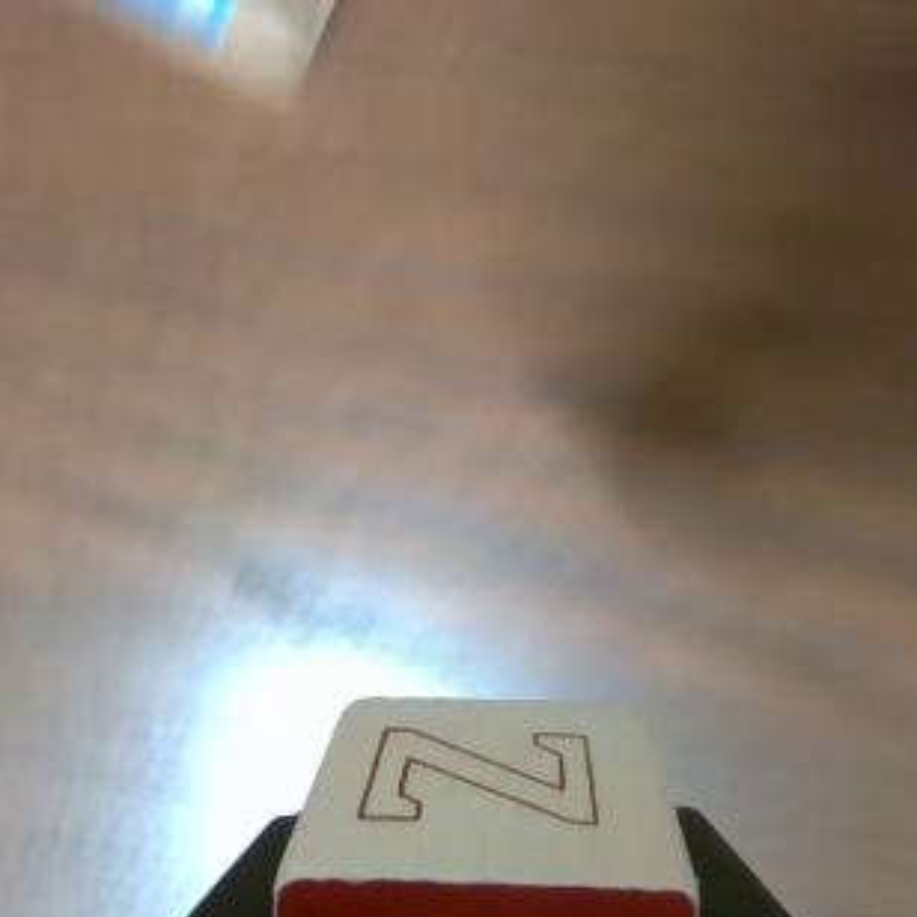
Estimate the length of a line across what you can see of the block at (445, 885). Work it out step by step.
Real size ≈ 3.0 cm
Endpoints: (275, 885), (695, 885)
Size in the image = 695 − 275 = 420 px
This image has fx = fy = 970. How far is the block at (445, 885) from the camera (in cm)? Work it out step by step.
Distance from the camera = focal length × real size / size in the image = 970 × 3.0 / 420 = 6.9 cm
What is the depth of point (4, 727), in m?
0.182
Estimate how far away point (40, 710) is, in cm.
18.0
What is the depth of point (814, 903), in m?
0.160
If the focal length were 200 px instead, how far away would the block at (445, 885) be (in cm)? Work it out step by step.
Distance from the camera = focal length × real size / size in the image = 200 × 3.0 / 420 = 1.4 cm
